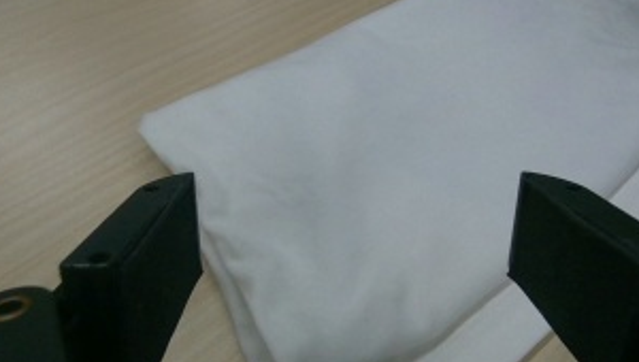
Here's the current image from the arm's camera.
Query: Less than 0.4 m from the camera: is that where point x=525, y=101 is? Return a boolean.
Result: True
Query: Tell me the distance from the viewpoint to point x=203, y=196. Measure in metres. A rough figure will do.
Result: Approximately 0.19 m.
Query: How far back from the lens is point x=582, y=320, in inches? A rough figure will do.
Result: Approximately 3 in.
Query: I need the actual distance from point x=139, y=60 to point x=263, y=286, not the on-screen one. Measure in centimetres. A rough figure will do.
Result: Approximately 18 cm.
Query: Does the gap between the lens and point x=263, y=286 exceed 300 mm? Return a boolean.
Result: False
